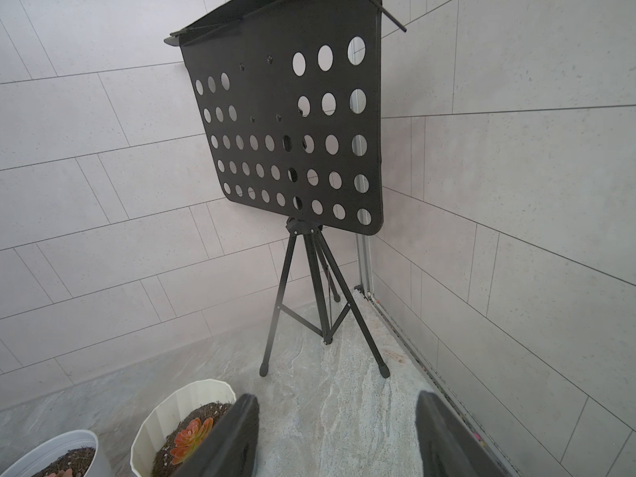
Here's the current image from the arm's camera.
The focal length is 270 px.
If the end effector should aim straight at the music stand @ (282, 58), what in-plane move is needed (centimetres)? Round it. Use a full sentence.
Aiming the tool tip at the music stand @ (282, 58) without moving forward requires 7 centimeters left and 14 centimeters up.
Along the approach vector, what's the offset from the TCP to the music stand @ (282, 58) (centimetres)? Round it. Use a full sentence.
The gripper's remaining advance to be level with the music stand @ (282, 58) is 35 centimeters.
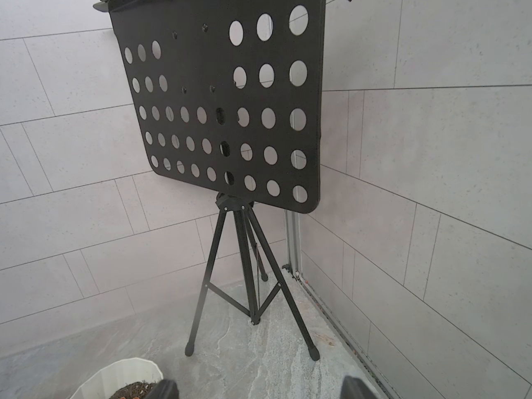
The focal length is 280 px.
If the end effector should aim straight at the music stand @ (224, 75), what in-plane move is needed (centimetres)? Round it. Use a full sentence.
Aiming the tool tip at the music stand @ (224, 75) without moving forward requires 5 centimeters left and 10 centimeters up.
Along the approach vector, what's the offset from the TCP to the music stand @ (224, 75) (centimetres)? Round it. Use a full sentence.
The gripper's remaining advance to be level with the music stand @ (224, 75) is 35 centimeters.
